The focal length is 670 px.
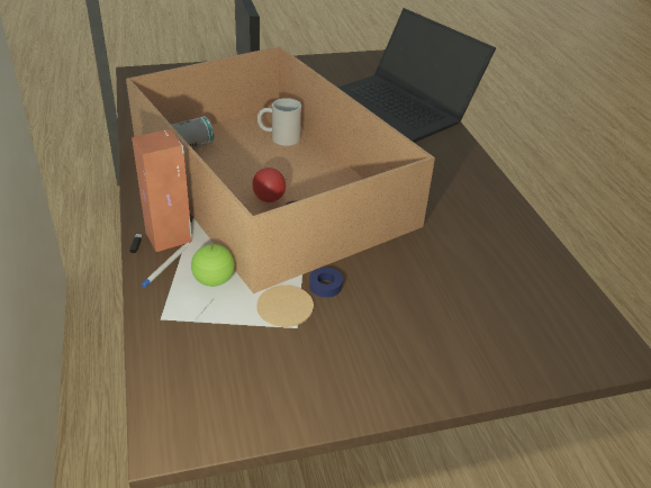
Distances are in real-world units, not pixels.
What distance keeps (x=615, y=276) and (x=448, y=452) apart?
1073 mm

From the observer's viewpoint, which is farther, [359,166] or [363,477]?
[363,477]

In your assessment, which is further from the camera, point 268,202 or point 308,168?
point 308,168

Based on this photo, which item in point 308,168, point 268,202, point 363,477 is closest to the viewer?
point 268,202

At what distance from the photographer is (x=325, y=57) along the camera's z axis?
2039 millimetres

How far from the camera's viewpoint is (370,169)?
4.893ft

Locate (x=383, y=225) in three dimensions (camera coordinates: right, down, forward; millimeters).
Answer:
(115, -37, 1328)

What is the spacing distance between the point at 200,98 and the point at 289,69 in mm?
232

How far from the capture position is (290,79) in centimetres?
166.9

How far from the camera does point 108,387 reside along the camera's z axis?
203.0 cm

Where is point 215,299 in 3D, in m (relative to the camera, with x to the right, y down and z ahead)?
(-0.198, 0.099, 1.211)

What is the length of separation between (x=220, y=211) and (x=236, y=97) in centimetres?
54.5

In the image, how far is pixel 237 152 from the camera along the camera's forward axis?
159.1 cm

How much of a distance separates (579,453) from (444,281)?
972 mm

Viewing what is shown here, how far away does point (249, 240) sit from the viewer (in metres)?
1.158

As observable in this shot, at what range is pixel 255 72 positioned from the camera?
5.485ft

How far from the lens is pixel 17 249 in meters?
1.661
